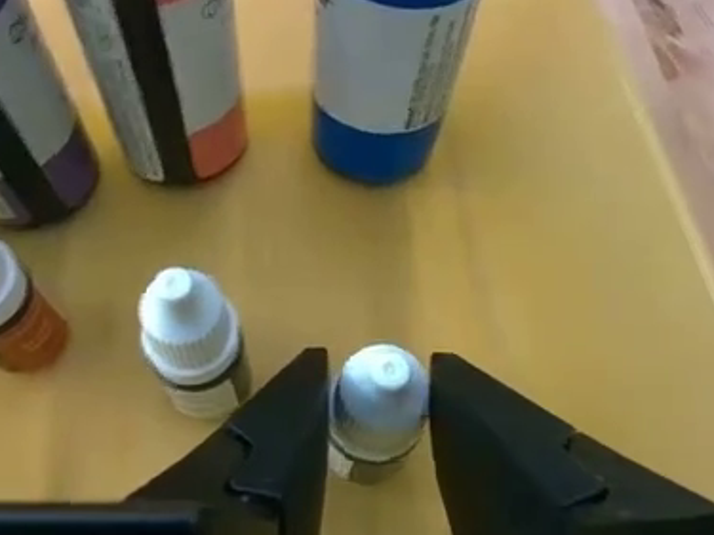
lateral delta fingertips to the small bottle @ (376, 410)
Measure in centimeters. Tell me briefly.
Estimate: 0.3 cm left.
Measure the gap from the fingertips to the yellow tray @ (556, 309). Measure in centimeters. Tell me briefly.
It's 6.5 cm.
